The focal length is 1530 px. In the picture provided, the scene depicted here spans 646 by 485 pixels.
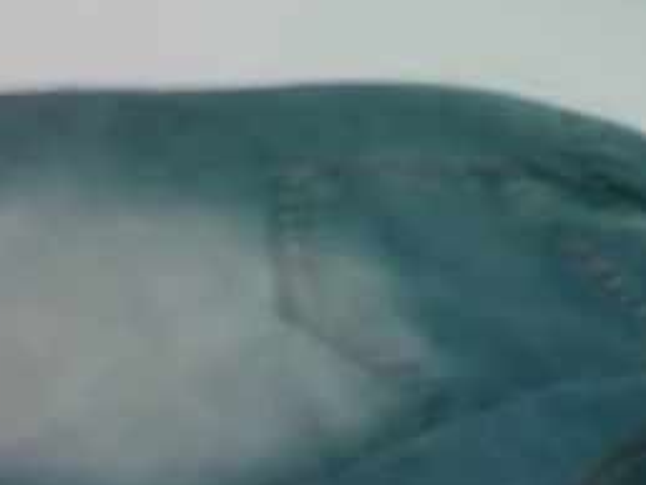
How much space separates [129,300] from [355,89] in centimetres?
14.1

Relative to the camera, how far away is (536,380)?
0.414 metres

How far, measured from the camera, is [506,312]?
43.4 centimetres

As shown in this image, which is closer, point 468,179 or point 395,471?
point 395,471

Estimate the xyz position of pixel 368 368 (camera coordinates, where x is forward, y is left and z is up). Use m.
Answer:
(0.391, -0.012, -0.032)

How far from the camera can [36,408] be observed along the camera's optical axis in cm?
33.1

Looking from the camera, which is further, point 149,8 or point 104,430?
point 149,8

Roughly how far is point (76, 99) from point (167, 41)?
75mm

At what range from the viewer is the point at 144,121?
42.6cm

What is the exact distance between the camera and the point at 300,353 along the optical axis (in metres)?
0.385

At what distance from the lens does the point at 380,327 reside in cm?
40.6

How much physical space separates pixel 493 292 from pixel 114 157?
0.114 m

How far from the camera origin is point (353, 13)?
0.573m

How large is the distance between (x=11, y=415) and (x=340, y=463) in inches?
3.04

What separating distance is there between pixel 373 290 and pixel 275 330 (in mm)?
40

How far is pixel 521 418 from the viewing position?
0.359 meters

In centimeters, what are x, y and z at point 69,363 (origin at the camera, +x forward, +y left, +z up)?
(34.6, 5.6, -2.6)

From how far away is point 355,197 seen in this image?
0.446 m

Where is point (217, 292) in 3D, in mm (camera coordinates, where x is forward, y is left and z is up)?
(389, 26, -13)

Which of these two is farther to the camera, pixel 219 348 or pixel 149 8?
pixel 149 8

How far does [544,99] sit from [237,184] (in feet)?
0.678
